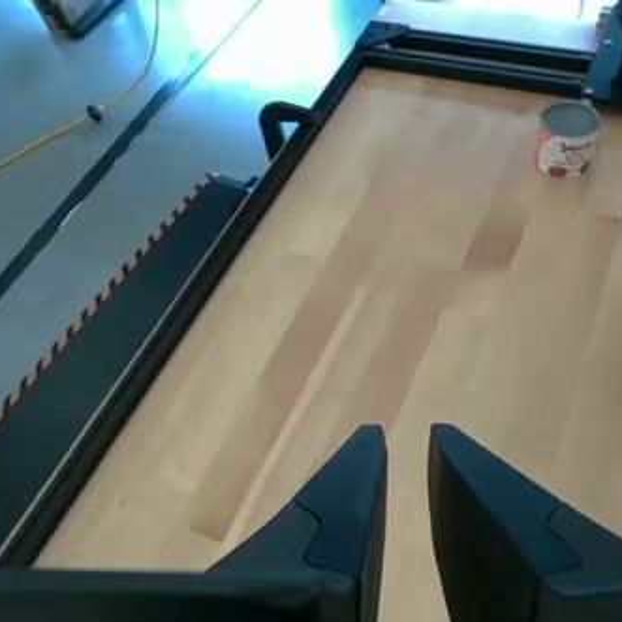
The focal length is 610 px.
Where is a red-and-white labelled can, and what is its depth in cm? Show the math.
Location: (568, 139)
Opposite edges: (564, 176), (572, 101)
Size in the image = √((572 − 564)² + (176 − 101)²) = 75 px
True size ≈ 8.2 cm
Depth = focal length × true size / size in the image = 610 × 8.2 / 75 = 66.7 cm
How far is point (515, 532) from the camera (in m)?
0.07
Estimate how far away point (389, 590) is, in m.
0.48
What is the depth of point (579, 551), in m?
0.06
